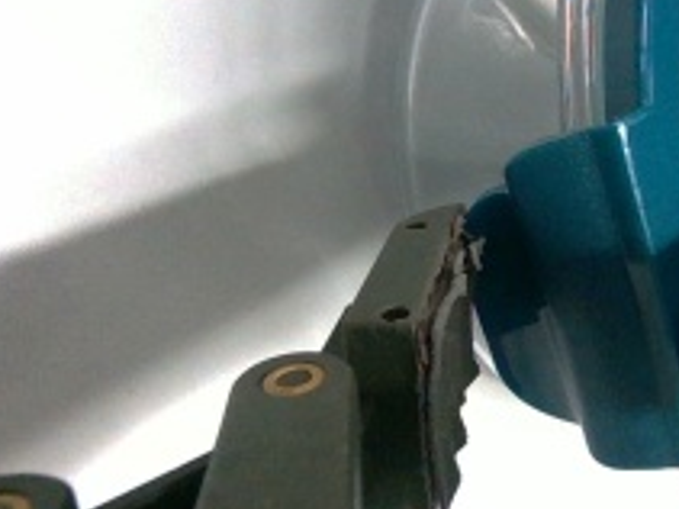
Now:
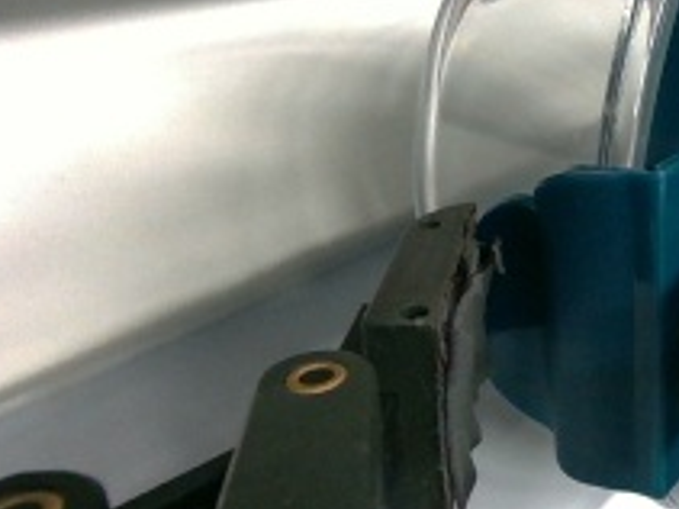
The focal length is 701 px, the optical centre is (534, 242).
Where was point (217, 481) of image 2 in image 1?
on the gripper
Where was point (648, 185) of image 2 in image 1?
moved
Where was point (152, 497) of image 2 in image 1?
on the gripper
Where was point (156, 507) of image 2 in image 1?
on the gripper
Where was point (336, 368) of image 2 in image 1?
on the gripper
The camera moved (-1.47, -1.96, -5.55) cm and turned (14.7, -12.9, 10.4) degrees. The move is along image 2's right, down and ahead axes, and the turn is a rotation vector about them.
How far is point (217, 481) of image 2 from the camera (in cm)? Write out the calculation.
In image 1: it moves with the camera, so can't triangulate
Estimated depth ≈ 6.8 cm
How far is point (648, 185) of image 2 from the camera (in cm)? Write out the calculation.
In image 1: it moved, so can't triangulate
Estimated depth ≈ 8.9 cm
